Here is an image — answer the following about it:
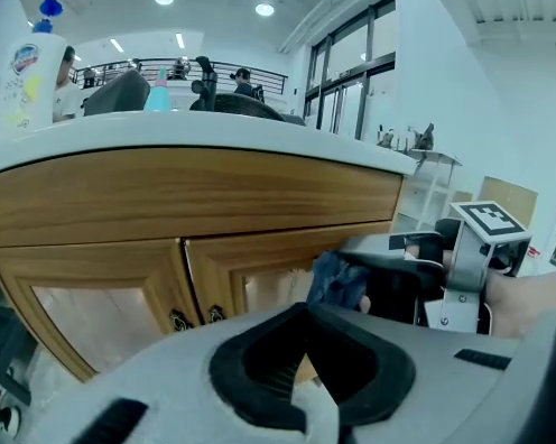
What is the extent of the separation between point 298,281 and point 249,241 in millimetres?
96

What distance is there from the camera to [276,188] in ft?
0.49

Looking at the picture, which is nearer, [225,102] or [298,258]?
[298,258]

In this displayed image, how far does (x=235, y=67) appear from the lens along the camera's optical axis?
4.42 metres

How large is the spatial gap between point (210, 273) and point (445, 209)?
2228mm

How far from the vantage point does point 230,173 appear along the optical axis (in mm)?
130

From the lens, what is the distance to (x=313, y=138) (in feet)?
0.45

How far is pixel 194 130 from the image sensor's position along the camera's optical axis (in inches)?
4.26

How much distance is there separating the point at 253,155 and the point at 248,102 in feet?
2.00

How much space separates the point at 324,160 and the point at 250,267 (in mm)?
129

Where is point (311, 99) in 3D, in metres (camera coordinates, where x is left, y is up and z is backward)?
(-0.942, 3.909, -4.554)

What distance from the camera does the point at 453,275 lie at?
0.266 feet

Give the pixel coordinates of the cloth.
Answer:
(336,280)

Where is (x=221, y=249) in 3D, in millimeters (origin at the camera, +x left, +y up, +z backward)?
(51, -25, -151)

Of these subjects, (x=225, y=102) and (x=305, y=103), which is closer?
(x=225, y=102)

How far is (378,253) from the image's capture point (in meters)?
0.14

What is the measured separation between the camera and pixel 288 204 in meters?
0.16

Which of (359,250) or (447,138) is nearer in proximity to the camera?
(359,250)
